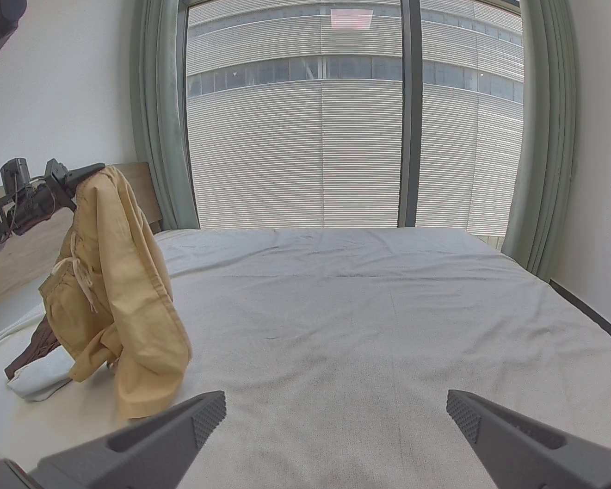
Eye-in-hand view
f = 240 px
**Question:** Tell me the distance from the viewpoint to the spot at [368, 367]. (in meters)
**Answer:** approximately 0.38 meters

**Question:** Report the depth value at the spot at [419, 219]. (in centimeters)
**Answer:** approximately 138 centimeters

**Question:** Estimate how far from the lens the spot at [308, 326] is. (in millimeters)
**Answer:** approximately 522 millimeters

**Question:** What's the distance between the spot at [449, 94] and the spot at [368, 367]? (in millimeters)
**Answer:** approximately 1526 millimeters

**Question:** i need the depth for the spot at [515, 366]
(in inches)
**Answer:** approximately 12 inches

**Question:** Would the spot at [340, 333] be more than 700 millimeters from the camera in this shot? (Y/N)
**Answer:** N

